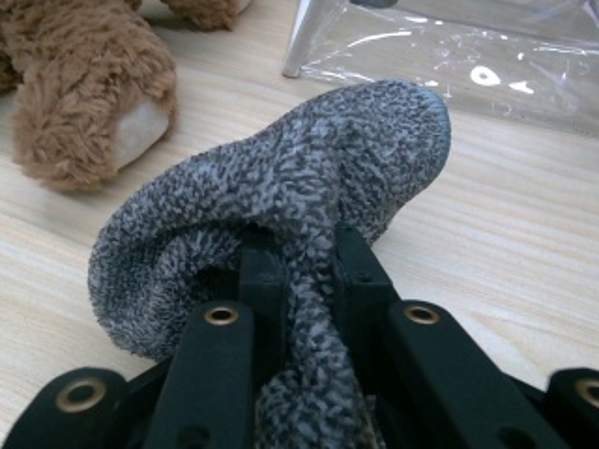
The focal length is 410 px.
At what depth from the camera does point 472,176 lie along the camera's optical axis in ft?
0.80

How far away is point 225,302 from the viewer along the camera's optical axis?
0.248 feet

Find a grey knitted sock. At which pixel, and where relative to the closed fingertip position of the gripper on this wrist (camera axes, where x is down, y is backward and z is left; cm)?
[287,188], offset (-1.4, 2.5, 0.1)

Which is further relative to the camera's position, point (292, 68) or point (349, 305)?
point (292, 68)

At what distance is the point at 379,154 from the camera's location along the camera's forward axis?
11.1 cm

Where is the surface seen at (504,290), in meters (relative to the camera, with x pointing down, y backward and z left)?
(0.032, -0.206, -0.098)

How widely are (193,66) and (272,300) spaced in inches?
9.18

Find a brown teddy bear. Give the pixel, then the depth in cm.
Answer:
(90, 64), 17.7 cm

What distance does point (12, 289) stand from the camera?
6.69 inches

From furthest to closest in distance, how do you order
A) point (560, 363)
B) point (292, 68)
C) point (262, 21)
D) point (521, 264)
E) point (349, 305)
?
point (262, 21), point (292, 68), point (521, 264), point (560, 363), point (349, 305)

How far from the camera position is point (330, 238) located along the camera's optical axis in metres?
0.09

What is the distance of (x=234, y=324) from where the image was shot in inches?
2.71

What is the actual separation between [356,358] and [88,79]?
0.17 m

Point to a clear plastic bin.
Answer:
(472, 57)

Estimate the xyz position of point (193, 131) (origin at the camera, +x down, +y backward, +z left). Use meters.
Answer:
(-0.054, -0.234, 0.062)

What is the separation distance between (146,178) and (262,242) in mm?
144

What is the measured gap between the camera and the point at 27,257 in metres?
0.18

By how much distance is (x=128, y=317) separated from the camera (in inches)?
4.87

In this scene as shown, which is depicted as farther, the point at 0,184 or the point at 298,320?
the point at 0,184

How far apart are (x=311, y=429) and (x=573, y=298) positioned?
189mm
